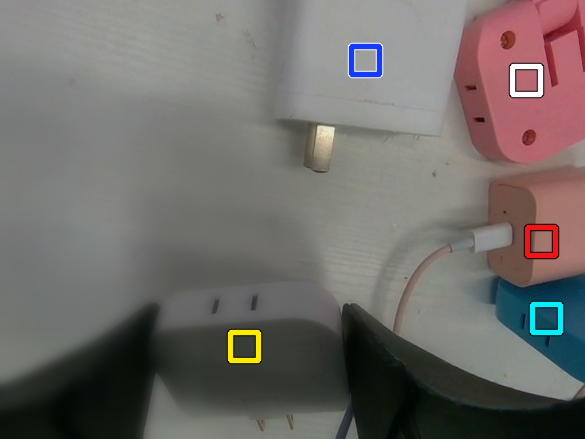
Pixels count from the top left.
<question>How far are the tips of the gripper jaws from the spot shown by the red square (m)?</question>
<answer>0.111 m</answer>
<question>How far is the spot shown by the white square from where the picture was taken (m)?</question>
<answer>0.138 m</answer>
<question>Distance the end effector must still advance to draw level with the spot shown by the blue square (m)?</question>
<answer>0.036 m</answer>
